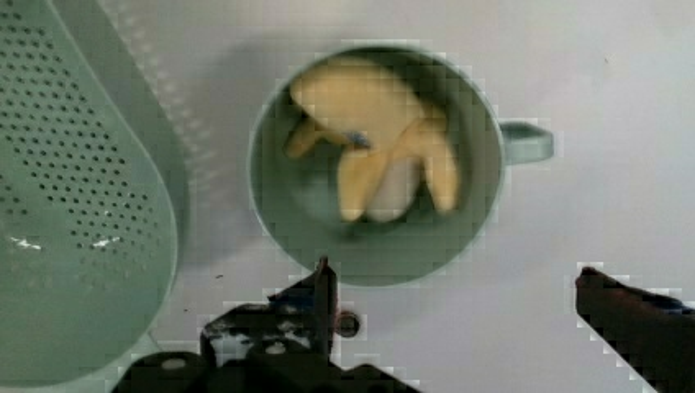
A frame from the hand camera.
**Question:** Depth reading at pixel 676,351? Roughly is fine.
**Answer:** approximately 120 millimeters

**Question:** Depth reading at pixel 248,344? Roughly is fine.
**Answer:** approximately 107 millimeters

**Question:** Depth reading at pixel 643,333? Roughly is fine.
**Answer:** approximately 134 millimeters

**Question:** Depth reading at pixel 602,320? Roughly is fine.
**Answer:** approximately 151 millimeters

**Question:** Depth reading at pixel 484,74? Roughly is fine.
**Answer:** approximately 326 millimeters

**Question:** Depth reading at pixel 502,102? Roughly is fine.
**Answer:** approximately 326 millimeters

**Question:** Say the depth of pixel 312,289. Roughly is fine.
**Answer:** approximately 136 millimeters

